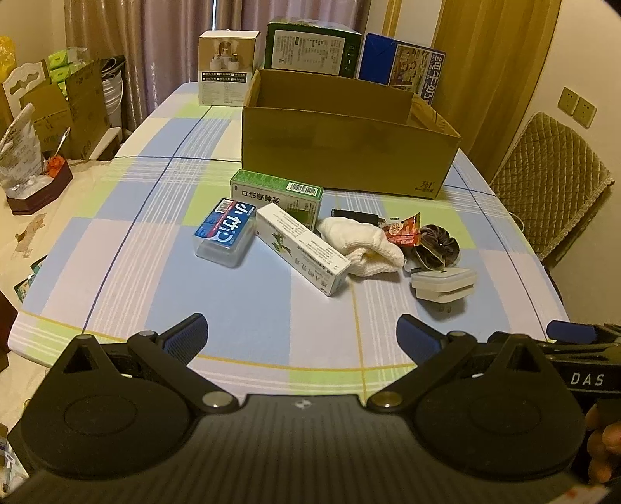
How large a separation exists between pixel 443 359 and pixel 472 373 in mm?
17

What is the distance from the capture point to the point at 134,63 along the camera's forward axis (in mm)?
1194

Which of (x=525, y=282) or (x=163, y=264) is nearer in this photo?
(x=163, y=264)

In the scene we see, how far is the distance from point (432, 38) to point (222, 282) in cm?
91.0

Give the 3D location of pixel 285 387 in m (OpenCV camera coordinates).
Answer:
(-0.015, 0.127, 0.238)

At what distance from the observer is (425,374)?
0.069m

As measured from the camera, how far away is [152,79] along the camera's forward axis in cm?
134.2

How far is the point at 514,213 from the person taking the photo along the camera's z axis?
33.38 inches

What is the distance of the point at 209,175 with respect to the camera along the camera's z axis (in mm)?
441

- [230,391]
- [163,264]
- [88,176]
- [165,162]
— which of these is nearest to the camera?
[230,391]

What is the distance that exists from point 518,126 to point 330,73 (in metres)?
0.873

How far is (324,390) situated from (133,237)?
0.294 metres

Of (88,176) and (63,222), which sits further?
(88,176)

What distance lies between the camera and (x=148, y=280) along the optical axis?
0.292 metres

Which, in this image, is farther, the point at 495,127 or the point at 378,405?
the point at 495,127

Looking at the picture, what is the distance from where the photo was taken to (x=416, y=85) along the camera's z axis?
65.9cm

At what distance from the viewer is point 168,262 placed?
1.029 feet

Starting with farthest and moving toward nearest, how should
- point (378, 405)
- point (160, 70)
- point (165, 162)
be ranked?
point (160, 70) > point (165, 162) > point (378, 405)

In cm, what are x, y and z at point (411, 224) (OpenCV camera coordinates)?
(13.3, -2.6, 33.3)

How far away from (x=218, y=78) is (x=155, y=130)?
19.7cm

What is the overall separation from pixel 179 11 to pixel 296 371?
1756 millimetres

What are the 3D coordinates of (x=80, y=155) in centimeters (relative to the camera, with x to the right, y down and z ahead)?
(-94.0, -38.7, 91.8)

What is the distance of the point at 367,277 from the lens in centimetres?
33.8
